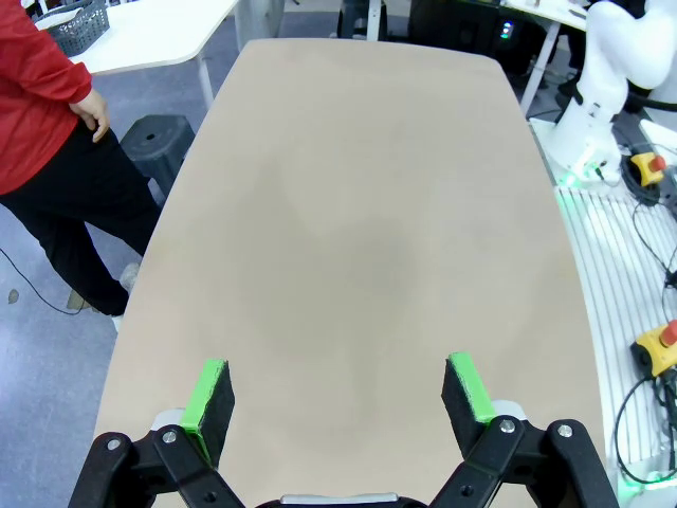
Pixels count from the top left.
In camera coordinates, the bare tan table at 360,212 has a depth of 518 mm.
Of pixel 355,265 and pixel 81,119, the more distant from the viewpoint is pixel 81,119.
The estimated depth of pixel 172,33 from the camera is 867 mm.
